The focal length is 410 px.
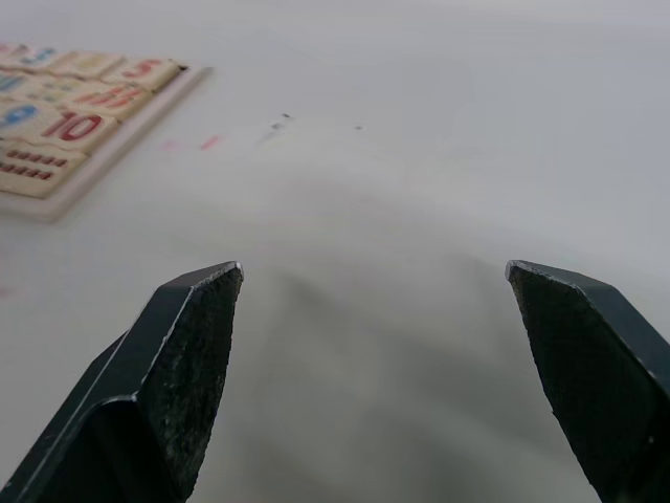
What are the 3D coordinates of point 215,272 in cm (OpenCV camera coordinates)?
(-2.6, 0.5, 8.7)

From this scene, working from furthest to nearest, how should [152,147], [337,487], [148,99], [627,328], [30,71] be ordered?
[30,71]
[148,99]
[152,147]
[337,487]
[627,328]

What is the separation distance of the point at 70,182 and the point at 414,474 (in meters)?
0.166

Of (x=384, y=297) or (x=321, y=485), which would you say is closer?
(x=321, y=485)

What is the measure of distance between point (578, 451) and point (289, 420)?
0.060 meters

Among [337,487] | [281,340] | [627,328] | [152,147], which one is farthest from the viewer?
[152,147]

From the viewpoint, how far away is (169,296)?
7.1 cm

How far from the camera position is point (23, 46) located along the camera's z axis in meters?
0.257

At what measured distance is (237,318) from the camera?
11.9 centimetres

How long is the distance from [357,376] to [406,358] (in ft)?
0.046

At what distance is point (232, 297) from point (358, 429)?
43 millimetres

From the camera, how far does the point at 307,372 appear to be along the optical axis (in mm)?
108

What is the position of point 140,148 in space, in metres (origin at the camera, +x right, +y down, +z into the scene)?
(-0.088, -0.046, 0.185)

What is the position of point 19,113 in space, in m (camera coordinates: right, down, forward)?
(-0.157, -0.068, 0.201)

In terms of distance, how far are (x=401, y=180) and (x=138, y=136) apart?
12.4 cm

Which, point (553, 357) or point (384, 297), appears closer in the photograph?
point (553, 357)

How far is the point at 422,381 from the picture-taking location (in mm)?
103

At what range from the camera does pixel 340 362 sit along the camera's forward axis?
0.360 feet

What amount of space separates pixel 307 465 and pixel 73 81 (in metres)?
0.235

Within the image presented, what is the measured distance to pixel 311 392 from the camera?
104 millimetres

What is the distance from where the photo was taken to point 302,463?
0.298 feet

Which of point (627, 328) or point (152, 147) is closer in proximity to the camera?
point (627, 328)

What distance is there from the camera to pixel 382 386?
10.5 cm
